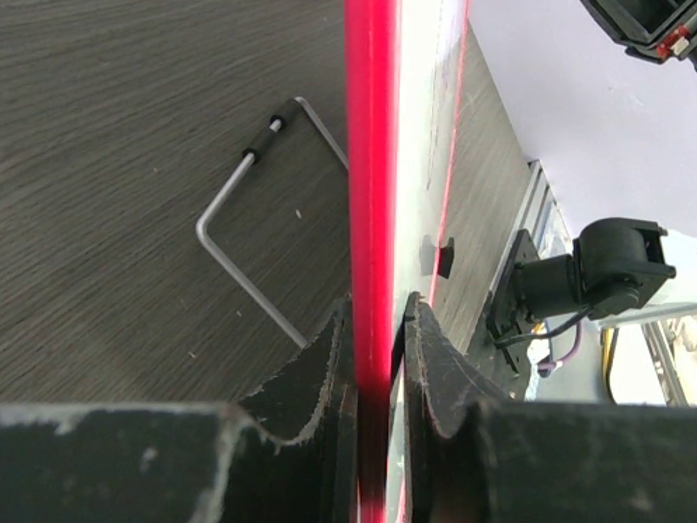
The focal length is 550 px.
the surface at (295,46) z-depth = 36.9 centimetres
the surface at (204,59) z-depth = 29.7 centimetres
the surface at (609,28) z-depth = 33.4 centimetres
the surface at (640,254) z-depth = 49.1 centimetres
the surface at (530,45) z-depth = 73.6 centimetres
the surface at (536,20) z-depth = 71.6 centimetres
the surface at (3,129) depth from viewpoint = 20.5 centimetres
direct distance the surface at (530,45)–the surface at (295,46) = 49.2 centimetres
